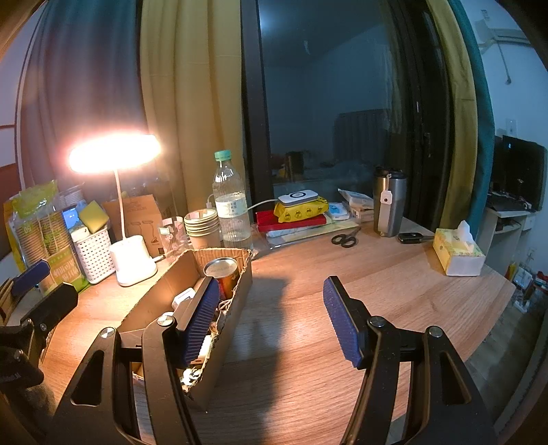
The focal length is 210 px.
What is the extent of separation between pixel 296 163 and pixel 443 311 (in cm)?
62.3

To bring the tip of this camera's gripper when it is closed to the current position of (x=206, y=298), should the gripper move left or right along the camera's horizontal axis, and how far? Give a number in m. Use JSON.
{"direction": "left", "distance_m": 0.033}

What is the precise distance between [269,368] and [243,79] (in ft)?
2.21

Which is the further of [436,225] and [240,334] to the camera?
[436,225]

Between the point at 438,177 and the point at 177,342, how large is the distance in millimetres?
1189

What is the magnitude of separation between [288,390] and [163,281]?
23.9 centimetres

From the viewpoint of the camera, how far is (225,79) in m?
0.44

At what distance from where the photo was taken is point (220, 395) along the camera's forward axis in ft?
0.58

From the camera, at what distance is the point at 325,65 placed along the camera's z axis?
626 mm

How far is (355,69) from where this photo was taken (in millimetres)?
681

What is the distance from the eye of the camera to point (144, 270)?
411 millimetres

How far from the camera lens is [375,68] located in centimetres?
71.5

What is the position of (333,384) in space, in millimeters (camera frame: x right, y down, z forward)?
(71, 184, 181)

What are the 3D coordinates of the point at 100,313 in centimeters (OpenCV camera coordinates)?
(-33.5, 17.7, 28.5)

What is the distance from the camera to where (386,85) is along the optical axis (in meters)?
0.77

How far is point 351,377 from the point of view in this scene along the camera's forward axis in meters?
0.18

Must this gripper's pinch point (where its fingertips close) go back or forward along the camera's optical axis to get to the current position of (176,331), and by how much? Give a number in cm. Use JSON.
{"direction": "back", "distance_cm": 6.0}

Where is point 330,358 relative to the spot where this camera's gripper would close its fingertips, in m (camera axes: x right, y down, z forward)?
(0.074, 0.132, 0.089)

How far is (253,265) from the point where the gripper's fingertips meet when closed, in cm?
31.6

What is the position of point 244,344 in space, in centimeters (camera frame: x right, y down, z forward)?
(-3.6, 16.5, 25.3)

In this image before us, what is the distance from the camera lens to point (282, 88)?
1.972 ft

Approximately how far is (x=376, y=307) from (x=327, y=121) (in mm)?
672

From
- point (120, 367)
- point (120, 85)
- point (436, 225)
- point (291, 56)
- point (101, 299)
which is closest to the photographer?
point (120, 367)

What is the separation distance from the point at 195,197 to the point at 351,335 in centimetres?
56.9

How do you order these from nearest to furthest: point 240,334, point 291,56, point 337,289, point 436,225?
1. point 337,289
2. point 240,334
3. point 291,56
4. point 436,225

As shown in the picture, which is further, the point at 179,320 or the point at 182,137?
the point at 182,137
